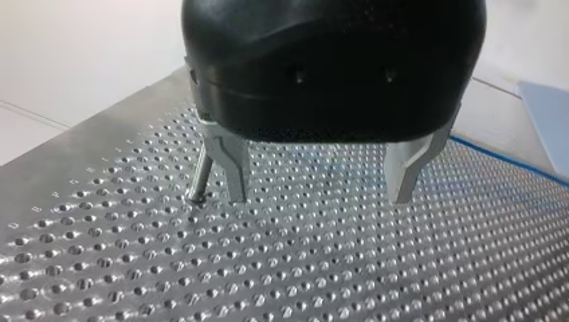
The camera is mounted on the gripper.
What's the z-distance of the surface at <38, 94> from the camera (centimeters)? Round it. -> I'd estimate 147 cm.
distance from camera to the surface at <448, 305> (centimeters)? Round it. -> About 34 cm.
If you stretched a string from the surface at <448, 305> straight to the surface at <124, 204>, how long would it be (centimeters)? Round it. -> That's roughly 28 cm.
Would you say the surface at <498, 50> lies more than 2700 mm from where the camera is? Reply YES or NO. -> NO
